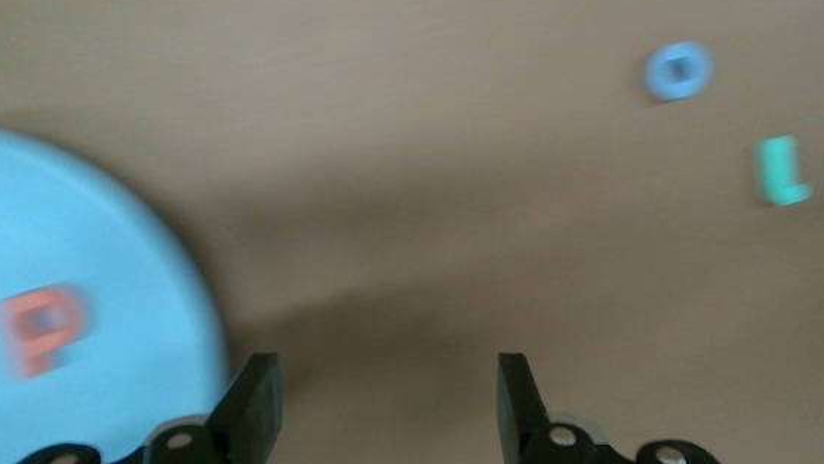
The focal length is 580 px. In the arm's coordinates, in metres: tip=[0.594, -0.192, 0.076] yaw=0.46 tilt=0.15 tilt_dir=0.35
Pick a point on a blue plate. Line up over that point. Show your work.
Blue plate: at (85, 332)
Spot straight below the gripper: (371, 288)
Offset right in the image ≈ -0.112 m
Offset up in the image ≈ -0.007 m
Image right, in the arm's axes = (cos(yaw), sin(yaw)) = (cos(0.46), sin(0.46)) = (0.896, 0.444)
Image up, in the arm's axes = (-sin(yaw), cos(yaw)) = (-0.444, 0.896)
Move = offset right * image right + offset up * image up = -0.112 * (0.896, 0.444) + (-0.007) * (-0.444, 0.896) = (-0.097, -0.056) m
Goal = tip + move = (0.594, -0.192) + (-0.097, -0.056) = (0.497, -0.248) m
Length of the move = sqrt((-0.097)^2 + (-0.056)^2) = 0.112 m
Lined up to begin with (within 0.02 m)? 0.112 >= 0.02, so no
